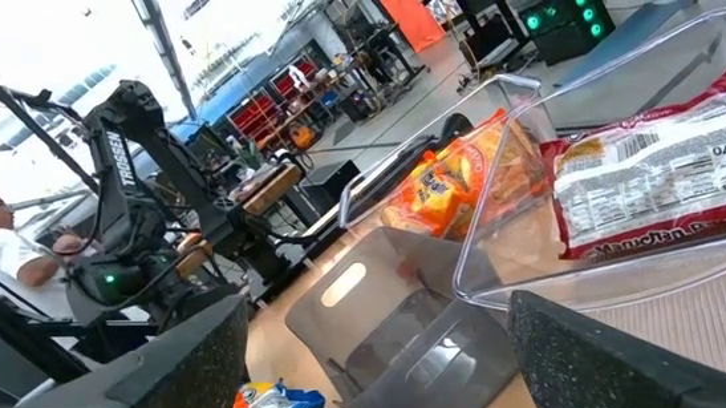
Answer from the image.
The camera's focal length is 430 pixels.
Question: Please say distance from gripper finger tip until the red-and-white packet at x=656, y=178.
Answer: That's about 259 millimetres.

